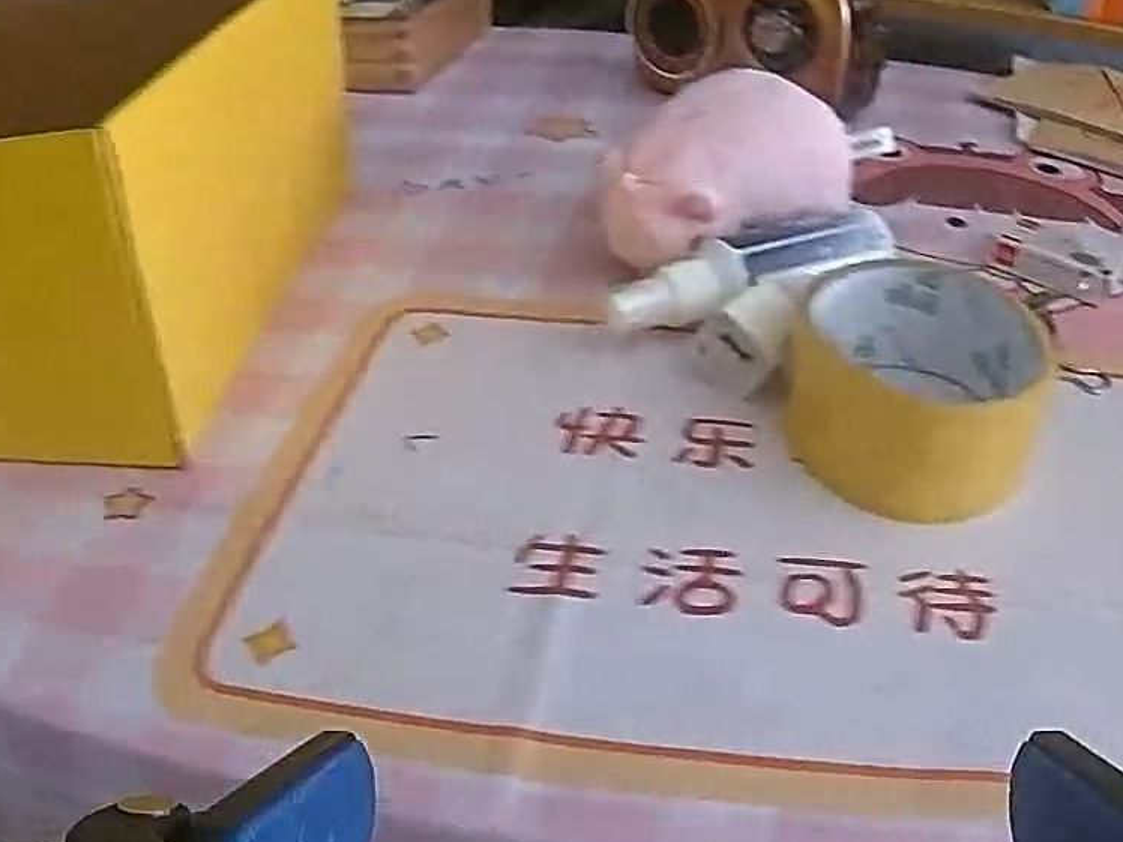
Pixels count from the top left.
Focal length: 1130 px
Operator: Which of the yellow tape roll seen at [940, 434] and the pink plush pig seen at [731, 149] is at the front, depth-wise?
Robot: the yellow tape roll
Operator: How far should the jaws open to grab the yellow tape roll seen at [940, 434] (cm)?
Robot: ~8.0 centimeters
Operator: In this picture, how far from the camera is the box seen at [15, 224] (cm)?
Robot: ~28.1 centimeters
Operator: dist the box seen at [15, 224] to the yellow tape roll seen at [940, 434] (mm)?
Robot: ~279 millimeters
